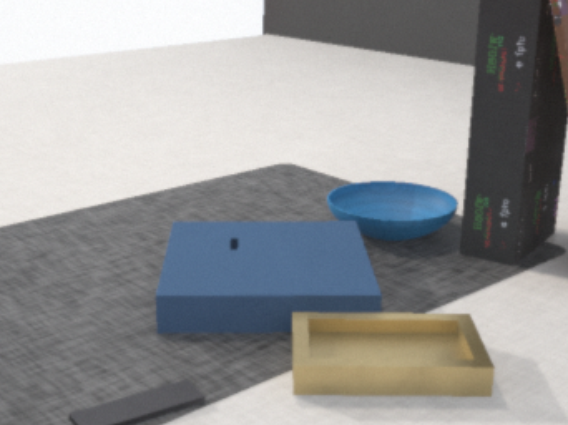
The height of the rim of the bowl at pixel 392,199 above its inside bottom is 1 inch.
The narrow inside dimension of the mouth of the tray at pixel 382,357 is 2 inches.
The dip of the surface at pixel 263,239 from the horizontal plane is 0 deg.
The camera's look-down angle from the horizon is 18 deg.
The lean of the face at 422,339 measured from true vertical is 87 deg.
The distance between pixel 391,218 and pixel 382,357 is 10 inches.
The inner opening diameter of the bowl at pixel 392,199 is 4 inches.
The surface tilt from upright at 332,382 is 0 deg.
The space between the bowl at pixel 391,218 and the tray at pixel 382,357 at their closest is 5 inches.
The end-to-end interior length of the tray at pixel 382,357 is 3 inches.
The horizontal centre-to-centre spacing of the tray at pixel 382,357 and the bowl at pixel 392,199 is 8 inches.
